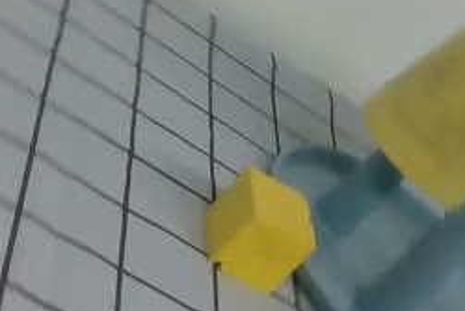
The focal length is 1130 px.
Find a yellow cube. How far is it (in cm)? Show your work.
Pixel: (259, 224)
Endpoints: (223, 269), (296, 191)
Apparent size = √((296 − 223)² + (269 − 191)²) = 107 px
Real size ≈ 4.9 cm
Distance from the camera = focal length × real size / apparent size = 1130 × 4.9 / 107 = 51.7 cm
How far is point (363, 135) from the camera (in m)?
0.736
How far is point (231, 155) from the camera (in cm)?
58.5
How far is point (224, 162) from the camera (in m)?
0.575
